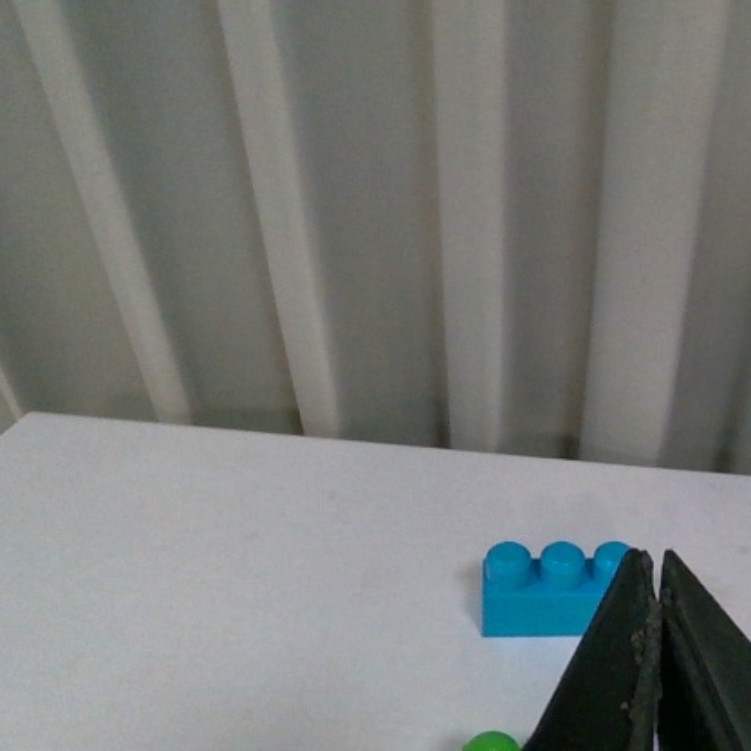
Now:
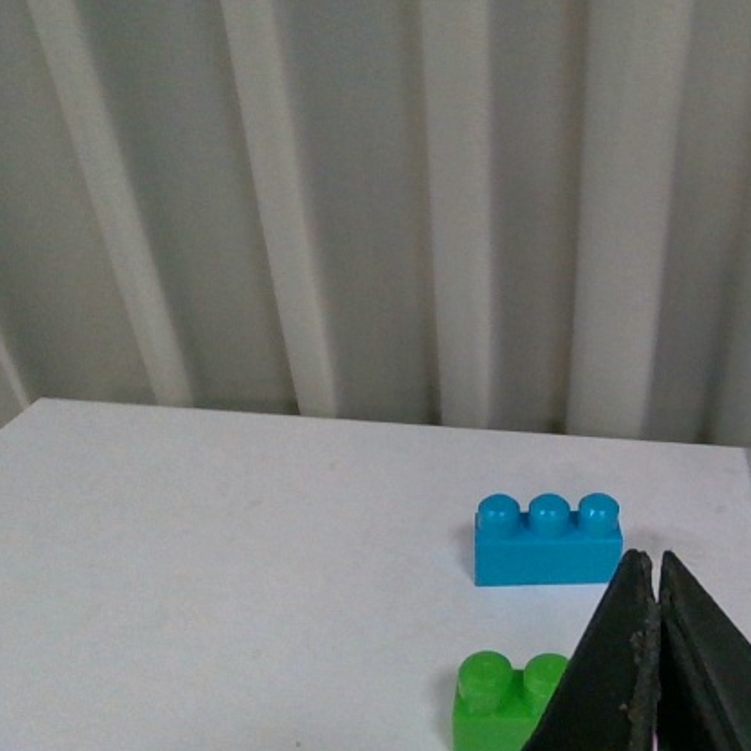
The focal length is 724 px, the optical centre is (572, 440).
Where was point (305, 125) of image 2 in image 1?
[308, 132]
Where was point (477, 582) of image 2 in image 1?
[484, 632]
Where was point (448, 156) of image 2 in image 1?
[460, 166]
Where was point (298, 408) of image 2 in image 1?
[301, 426]
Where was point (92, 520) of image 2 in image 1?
[79, 553]
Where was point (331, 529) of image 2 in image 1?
[330, 567]
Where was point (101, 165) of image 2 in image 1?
[93, 170]
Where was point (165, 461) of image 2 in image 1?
[158, 485]
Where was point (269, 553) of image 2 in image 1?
[264, 593]
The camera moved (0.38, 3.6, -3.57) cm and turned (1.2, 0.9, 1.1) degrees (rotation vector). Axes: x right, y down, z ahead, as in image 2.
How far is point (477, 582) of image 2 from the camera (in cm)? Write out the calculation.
Match in image 1: (484, 632)
Lens distortion: small
Corrected for the turn = (484, 632) rotated by (-1.2, -0.9, -1.1) degrees = (476, 651)
Shift in y = 651 - 582 = 69 px
Pixels from centre = 651 - 440 = 211 px
Depth = (focal length × move down - pixels from centre × move ahead) / shift = (724 × 3.6 - 211 × (-3.57)) / 69 = (2606.4 - (-753.27)) / 69 = 3359.67 / 69 = 48.7 cm
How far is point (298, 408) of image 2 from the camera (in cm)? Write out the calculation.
Match in image 1: (301, 426)
Lens distortion: small
Corrected for the turn = (301, 426) rotated by (-1.2, -0.9, -1.1) degrees = (288, 446)
Shift in y = 446 - 408 = 38 px
Pixels from centre = 446 - 440 = 6 px
Depth = (focal length × move down - pixels from centre × move ahead) / shift = (724 × 3.6 - 6 × (-3.57)) / 38 = (2606.4 - (-21.42)) / 38 = 2627.82 / 38 = 69.2 cm
